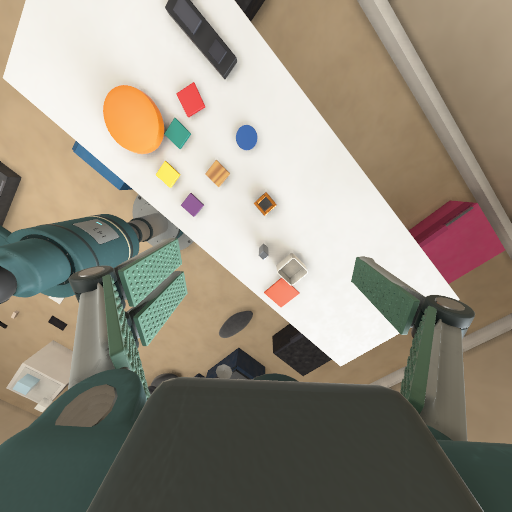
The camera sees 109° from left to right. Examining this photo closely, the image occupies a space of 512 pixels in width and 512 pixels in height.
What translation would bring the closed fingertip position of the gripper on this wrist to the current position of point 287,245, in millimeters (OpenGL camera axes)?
(100, 49, -458)

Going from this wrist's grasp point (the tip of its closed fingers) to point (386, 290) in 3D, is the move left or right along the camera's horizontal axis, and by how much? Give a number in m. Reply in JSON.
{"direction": "right", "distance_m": 0.081}

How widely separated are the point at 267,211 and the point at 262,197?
45mm

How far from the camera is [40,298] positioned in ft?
6.430

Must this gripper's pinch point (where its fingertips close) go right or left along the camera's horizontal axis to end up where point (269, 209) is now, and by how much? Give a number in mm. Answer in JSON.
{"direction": "right", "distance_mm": 32}

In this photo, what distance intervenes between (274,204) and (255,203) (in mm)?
59

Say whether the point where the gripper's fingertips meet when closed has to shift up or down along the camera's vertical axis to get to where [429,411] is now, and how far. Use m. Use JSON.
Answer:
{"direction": "down", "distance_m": 0.037}

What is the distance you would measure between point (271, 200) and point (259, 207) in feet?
0.139

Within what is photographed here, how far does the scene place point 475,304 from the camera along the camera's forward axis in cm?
174.1

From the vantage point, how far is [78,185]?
4.906 ft

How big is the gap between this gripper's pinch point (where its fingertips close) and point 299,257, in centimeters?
49.5

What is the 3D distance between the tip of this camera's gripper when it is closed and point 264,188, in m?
0.452

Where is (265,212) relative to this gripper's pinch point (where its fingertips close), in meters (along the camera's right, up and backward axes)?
(0.020, 0.149, -0.395)

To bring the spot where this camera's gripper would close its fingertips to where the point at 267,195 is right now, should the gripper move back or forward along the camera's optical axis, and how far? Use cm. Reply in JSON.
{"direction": "forward", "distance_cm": 37.5}

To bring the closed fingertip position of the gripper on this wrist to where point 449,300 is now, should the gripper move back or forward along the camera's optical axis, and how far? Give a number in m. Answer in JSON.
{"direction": "back", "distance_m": 0.074}

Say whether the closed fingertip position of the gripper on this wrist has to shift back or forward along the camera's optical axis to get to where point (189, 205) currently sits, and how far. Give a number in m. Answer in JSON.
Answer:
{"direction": "forward", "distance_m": 0.412}

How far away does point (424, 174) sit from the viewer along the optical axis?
135.0cm

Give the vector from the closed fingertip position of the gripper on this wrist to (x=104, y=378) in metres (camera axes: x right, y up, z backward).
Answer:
(-0.048, -0.019, 0.129)

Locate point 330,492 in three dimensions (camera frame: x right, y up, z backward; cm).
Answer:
(0.6, -1.8, -1.4)

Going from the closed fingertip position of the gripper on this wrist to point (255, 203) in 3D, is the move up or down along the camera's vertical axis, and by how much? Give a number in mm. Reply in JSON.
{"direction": "up", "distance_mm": 175}
